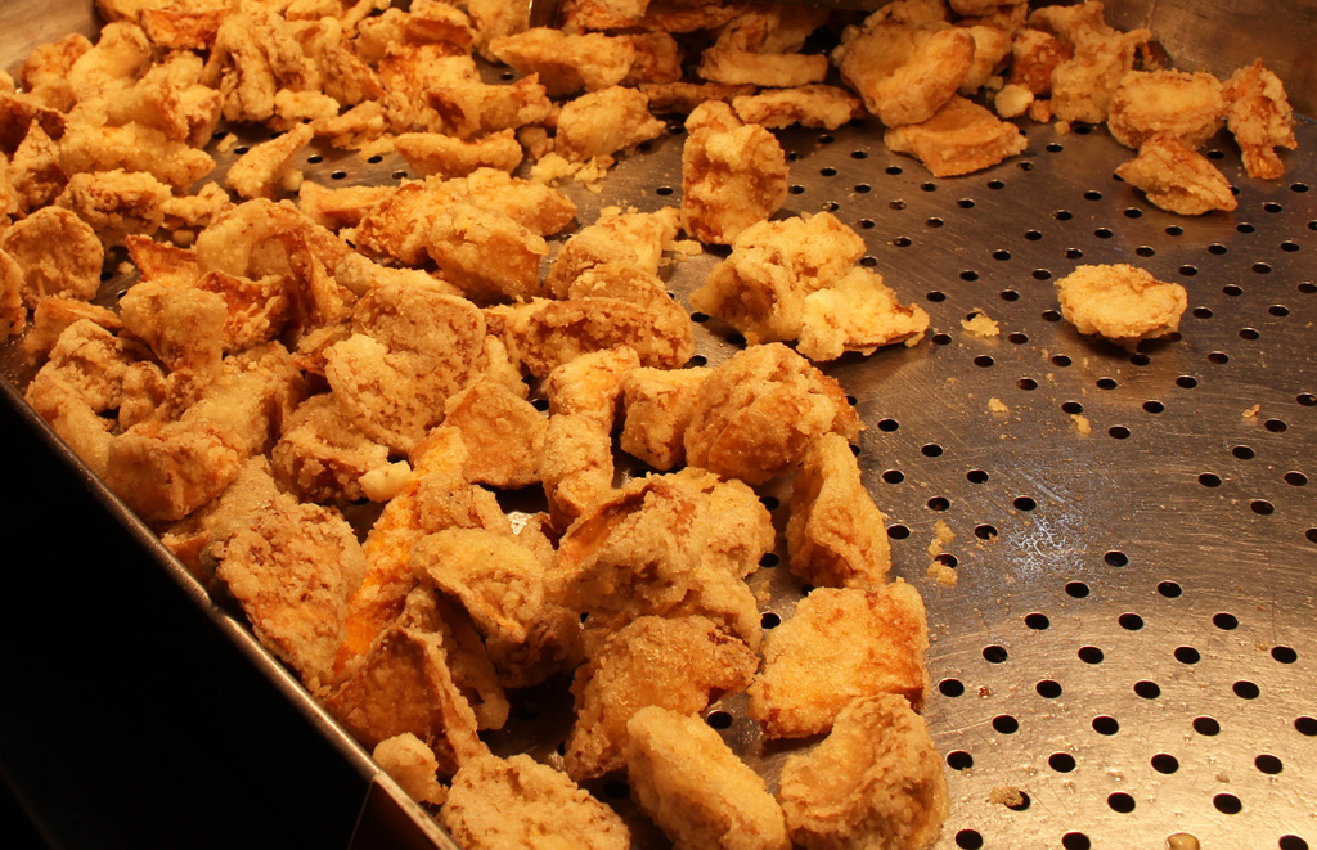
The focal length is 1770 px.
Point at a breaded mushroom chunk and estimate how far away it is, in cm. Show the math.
Pixel: (841, 662)
Endpoints: (750, 711), (922, 610)
Size in the image = √((922 − 750)² + (711 − 610)²) = 199 px
Physical size ≈ 4.8 cm
Depth = focal length × physical size ÷ size in the image = 1770 × 4.8 ÷ 199 = 42.7 cm
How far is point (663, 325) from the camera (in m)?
0.511
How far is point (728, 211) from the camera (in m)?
0.560
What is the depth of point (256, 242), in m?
0.538
